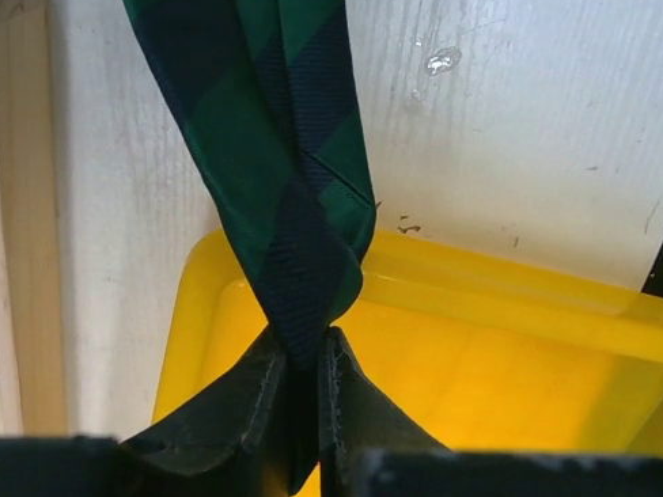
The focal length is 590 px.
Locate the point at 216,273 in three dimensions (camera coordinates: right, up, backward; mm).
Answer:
(-35, -8, -180)

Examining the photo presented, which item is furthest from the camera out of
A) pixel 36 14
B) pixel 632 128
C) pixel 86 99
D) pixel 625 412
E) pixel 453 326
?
pixel 625 412

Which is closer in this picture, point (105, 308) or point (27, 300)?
point (27, 300)

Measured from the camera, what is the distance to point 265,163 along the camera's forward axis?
0.151 m

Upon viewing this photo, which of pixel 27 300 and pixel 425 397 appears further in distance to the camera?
pixel 425 397

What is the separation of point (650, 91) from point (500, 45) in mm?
60

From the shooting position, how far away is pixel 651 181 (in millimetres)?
228

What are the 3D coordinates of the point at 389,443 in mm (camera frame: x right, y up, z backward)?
(7, -25, -75)

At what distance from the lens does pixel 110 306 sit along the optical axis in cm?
23.1

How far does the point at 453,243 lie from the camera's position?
0.764 ft

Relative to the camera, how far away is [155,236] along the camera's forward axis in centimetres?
21.9

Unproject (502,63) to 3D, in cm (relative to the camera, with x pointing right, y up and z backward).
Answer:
(5.7, 6.2, -20.0)

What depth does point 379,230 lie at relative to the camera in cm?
22.6

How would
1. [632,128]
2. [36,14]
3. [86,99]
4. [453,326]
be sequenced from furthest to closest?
[453,326] > [632,128] > [86,99] > [36,14]

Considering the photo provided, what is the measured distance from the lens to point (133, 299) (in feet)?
0.756

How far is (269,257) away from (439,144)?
10.0cm

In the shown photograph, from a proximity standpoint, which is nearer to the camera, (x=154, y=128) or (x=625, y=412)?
(x=154, y=128)

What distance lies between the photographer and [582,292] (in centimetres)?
22.6

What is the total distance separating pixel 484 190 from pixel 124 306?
147 millimetres

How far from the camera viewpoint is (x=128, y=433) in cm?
26.4

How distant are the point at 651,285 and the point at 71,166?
0.781 feet

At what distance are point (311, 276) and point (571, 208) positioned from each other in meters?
0.137

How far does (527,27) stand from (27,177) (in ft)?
0.542
